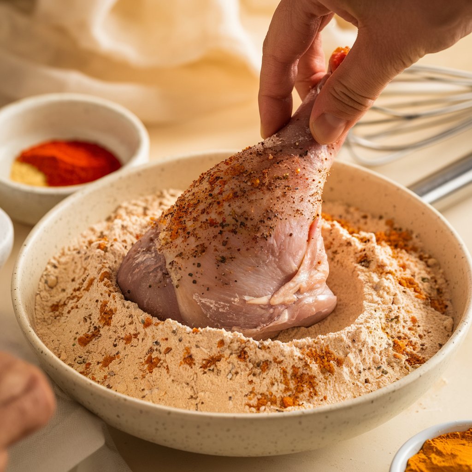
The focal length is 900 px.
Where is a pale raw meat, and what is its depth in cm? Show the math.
Location: (242, 241)
Edges: (162, 318), (338, 143)
Size in pixels = √((338 - 162)² + (318 - 143)²) = 248 px
Physical size ≈ 11.1 cm
Distance from the camera = focal length · physical size / size in pixels = 900 · 11.1 / 248 = 40.3 cm
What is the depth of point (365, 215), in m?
0.488
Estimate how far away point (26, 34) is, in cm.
68.5
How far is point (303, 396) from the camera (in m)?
0.370
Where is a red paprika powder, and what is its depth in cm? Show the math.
Location: (70, 162)
Edges: (16, 158), (120, 164)
Size in pixels = √((120 - 16)² + (164 - 158)²) = 104 px
Physical size ≈ 6.9 cm
Distance from the camera = focal length · physical size / size in pixels = 900 · 6.9 / 104 = 59.7 cm
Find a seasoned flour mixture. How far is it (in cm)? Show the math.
Location: (236, 363)
Edges: (38, 327), (451, 318)
Size in pixels = √((451 - 38)² + (327 - 318)²) = 413 px
Physical size ≈ 18.3 cm
Distance from the camera = focal length · physical size / size in pixels = 900 · 18.3 / 413 = 39.9 cm
